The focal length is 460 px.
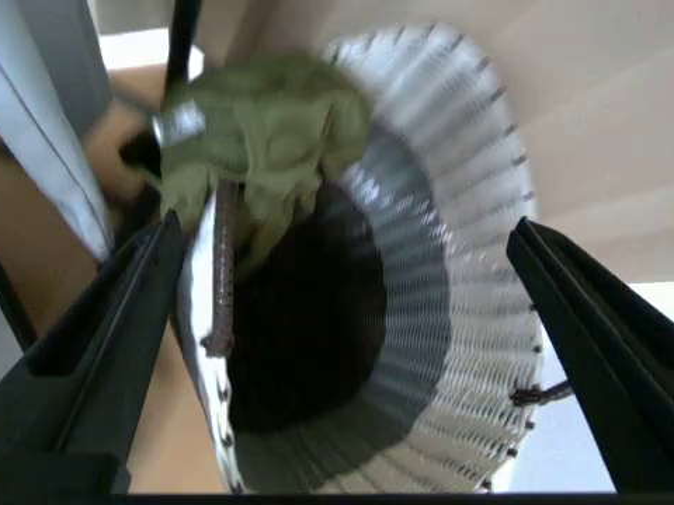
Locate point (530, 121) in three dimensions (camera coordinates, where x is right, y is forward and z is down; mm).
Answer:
(229, 548, -156)

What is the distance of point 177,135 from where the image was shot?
0.33 m

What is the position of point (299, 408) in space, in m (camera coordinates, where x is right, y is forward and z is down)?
(-0.055, 0.670, 0.232)

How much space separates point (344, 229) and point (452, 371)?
31.1 cm

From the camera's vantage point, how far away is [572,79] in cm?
46.9

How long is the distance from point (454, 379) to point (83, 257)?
0.57 m

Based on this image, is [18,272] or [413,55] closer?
[413,55]

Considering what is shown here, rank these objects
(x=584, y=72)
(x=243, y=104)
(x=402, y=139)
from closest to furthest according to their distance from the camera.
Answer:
(x=243, y=104) → (x=584, y=72) → (x=402, y=139)

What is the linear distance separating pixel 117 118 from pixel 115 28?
137mm

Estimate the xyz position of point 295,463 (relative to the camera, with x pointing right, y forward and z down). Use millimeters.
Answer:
(-50, 543, 255)

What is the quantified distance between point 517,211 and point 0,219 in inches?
27.93

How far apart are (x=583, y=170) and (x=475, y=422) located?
0.36m

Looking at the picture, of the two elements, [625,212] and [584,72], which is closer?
[584,72]

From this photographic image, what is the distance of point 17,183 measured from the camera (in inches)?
26.04

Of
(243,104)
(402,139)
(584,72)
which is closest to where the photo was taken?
(243,104)

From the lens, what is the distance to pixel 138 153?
1.358 feet

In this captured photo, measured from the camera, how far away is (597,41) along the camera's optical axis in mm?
421

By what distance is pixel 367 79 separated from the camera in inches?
18.68

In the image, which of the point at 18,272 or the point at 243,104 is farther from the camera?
the point at 18,272

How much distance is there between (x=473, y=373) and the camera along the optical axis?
52.1 cm

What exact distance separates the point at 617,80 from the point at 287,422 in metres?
0.57

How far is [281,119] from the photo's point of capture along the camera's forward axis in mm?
269

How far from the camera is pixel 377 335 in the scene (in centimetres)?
72.5
